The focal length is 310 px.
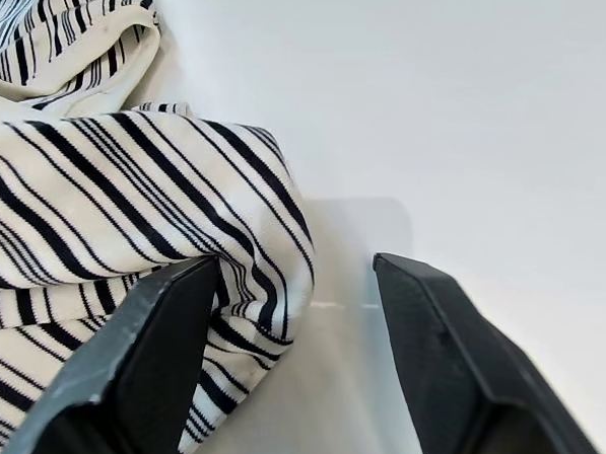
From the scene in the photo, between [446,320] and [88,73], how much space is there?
0.684 feet

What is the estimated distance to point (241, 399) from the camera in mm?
91

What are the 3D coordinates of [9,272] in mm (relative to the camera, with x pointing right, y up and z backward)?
(-84, -13, -87)

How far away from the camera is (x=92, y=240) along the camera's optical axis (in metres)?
0.090

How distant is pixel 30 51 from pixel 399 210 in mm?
228

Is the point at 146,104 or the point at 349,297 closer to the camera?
the point at 349,297

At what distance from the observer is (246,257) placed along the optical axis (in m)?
0.094

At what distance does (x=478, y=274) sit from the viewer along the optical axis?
0.097 m

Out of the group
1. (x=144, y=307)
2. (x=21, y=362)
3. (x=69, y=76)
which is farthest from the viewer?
(x=69, y=76)

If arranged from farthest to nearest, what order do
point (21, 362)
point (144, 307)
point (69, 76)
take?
point (69, 76) → point (21, 362) → point (144, 307)

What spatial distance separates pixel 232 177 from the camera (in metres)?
0.097

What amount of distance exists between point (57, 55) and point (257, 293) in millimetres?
192

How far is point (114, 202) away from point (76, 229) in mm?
13

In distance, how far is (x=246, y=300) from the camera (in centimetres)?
9.5

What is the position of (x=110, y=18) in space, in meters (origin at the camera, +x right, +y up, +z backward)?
(-0.110, 0.118, -0.179)

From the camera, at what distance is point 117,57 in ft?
0.578

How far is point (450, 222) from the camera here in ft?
0.346

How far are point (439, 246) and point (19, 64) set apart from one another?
0.801 feet

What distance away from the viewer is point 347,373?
93mm

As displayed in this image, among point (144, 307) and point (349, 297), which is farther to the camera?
point (349, 297)

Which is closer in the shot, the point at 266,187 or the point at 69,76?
the point at 266,187

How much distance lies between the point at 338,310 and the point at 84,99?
0.543ft

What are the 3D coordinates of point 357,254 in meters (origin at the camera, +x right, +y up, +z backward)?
(0.019, -0.010, -0.108)
